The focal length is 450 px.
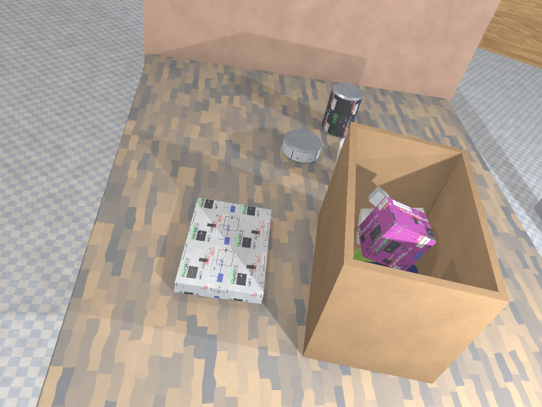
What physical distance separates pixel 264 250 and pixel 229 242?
0.06m

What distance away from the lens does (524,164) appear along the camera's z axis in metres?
2.32

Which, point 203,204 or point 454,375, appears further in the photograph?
point 203,204

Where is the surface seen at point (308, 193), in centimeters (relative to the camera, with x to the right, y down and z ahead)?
(7.7, -2.0, 91.0)

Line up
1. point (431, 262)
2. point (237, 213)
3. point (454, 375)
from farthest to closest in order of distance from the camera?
point (237, 213) → point (431, 262) → point (454, 375)

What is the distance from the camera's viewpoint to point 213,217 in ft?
2.58

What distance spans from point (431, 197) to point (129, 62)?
6.541 ft

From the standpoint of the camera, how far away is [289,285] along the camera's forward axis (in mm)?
741

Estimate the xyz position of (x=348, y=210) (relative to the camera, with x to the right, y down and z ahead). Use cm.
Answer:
(9.9, 0.9, 56.7)

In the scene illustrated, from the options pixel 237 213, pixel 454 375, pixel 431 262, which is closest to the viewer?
pixel 454 375

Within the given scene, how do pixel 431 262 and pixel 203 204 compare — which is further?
pixel 203 204

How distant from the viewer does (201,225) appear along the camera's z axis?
0.77 m

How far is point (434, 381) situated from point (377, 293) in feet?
0.75

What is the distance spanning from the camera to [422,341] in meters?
0.58

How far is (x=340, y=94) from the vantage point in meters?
1.00

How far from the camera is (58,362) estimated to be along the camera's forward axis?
23.55 inches

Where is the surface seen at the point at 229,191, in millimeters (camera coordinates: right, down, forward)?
(-81, -24, 877)

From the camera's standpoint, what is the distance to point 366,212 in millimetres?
733

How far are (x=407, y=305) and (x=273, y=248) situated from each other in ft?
1.00

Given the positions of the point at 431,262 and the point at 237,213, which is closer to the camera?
the point at 431,262

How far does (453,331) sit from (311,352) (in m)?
0.20

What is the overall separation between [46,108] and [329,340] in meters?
1.80

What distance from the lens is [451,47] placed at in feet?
3.96
